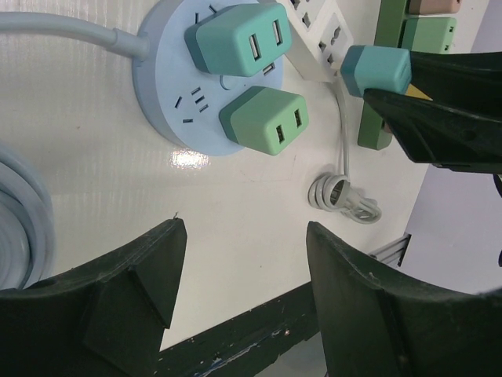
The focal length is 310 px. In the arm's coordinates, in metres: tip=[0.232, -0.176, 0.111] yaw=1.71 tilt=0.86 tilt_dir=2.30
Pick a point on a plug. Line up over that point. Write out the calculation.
Plug: pixel (263, 121)
Going straight down, the gripper lands at: (147, 167)
Gap right in the picture ≈ 0.045 m
Gap up in the picture ≈ 0.037 m
Picture right, in the arm's axes = (cos(yaw), sin(yaw)) = (cos(1.71), sin(1.71)) = (-0.139, 0.990)
Picture up, in the arm's axes = (-sin(yaw), cos(yaw)) = (-0.990, -0.139)
Move = gap right × picture right + gap up × picture up = 0.045 × (-0.139, 0.990) + 0.037 × (-0.990, -0.139) = (-0.043, 0.039) m
Goal = tip + move = (0.232, -0.176) + (-0.043, 0.039) = (0.189, -0.137) m
Distance to move = √((-0.043)² + 0.039²) = 0.058 m
Lined up to begin with (within 0.02 m)? 0.058 ≥ 0.02, so no
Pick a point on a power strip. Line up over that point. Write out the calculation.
Power strip: pixel (323, 38)
Going straight down, the gripper lands at: (147, 167)
Gap right in the picture ≈ 0.153 m
Gap up in the picture ≈ 0.083 m
Picture right, in the arm's axes = (cos(yaw), sin(yaw)) = (cos(1.71), sin(1.71)) = (-0.139, 0.990)
Picture up, in the arm's axes = (-sin(yaw), cos(yaw)) = (-0.990, -0.139)
Move = gap right × picture right + gap up × picture up = 0.153 × (-0.139, 0.990) + 0.083 × (-0.990, -0.139) = (-0.103, 0.140) m
Goal = tip + move = (0.232, -0.176) + (-0.103, 0.140) = (0.129, -0.036) m
Distance to move = √((-0.103)² + 0.140²) = 0.174 m
Lined up to begin with (within 0.02 m)? 0.174 ≥ 0.02, so no
